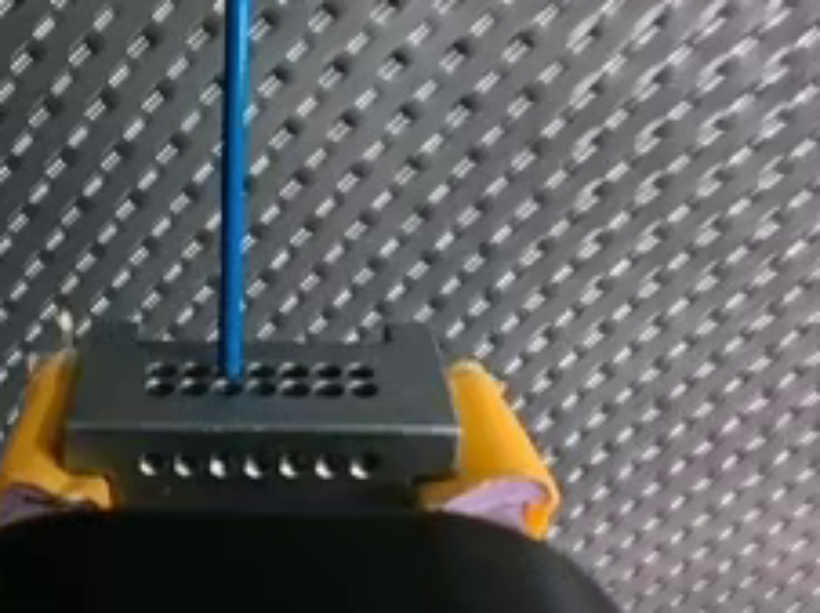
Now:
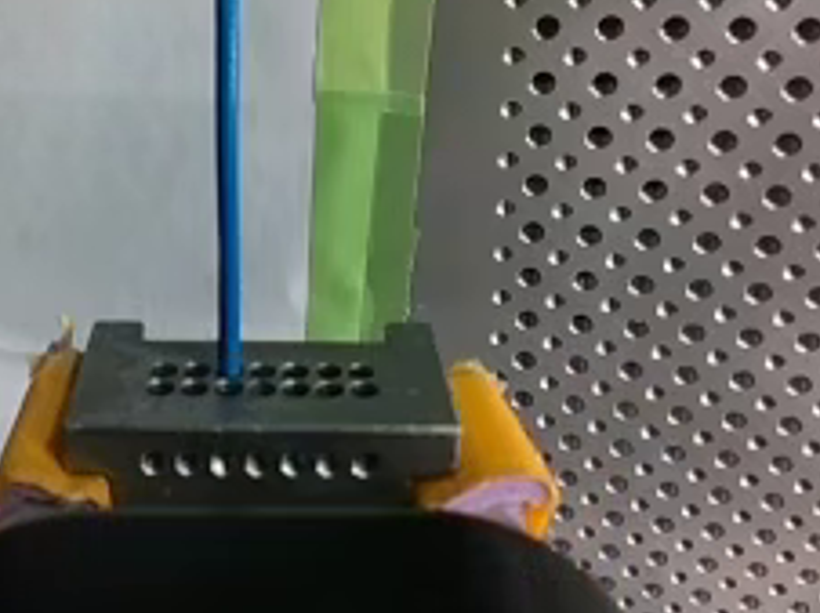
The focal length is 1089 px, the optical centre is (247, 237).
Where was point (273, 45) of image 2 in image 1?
out of view
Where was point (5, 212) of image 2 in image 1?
out of view
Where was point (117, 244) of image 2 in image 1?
out of view
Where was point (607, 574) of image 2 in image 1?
out of view
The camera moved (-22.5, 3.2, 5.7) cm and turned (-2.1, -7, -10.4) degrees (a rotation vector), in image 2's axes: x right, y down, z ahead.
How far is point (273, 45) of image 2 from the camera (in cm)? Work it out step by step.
Match in image 1: out of view, so can't triangulate
Estimated depth ~ 39.8 cm
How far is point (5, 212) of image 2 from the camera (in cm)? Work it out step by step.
Match in image 1: out of view, so can't triangulate
Estimated depth ~ 48.8 cm
